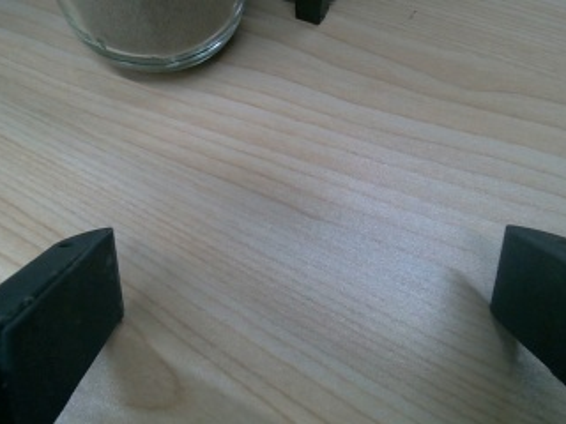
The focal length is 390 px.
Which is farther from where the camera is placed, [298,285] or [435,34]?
[435,34]

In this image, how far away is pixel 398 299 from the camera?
0.098m

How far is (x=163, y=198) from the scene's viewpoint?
0.110m

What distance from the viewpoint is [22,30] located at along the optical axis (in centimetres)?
14.1

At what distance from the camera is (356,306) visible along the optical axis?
0.097m

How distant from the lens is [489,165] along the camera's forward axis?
0.118 meters

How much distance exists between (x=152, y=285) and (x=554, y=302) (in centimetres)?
8.7

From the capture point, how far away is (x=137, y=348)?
0.091 m

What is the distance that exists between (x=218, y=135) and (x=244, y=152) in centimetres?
1.1

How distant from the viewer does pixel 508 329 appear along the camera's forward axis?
0.304ft

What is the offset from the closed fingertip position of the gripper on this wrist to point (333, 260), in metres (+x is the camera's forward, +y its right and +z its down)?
(-0.010, 0.009, 0.006)

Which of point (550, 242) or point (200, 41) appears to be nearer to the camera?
point (550, 242)

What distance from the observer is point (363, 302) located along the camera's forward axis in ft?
0.321

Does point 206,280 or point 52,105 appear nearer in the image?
point 206,280

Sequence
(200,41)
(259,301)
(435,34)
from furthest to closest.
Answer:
(435,34) > (200,41) > (259,301)

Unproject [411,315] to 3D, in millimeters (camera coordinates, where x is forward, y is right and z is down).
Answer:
(97, 32, 26)

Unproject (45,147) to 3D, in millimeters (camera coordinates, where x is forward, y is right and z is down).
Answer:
(117, -75, -20)

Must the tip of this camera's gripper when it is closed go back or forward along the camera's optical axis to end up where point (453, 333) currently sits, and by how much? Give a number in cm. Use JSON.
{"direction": "back", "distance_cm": 1.8}

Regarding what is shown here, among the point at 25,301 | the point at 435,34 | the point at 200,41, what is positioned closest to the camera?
the point at 25,301

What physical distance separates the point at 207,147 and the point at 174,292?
46mm

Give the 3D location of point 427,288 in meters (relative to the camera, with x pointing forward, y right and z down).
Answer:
(0.100, 0.037, 0.020)

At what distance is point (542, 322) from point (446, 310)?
26mm

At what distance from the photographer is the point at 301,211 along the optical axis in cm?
10.9

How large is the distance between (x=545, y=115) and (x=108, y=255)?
5.37 inches

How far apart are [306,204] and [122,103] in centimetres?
7.1

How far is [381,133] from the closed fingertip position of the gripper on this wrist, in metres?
0.042

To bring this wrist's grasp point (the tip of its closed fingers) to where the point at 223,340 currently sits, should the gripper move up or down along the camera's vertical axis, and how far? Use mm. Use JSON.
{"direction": "down", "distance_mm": 25}
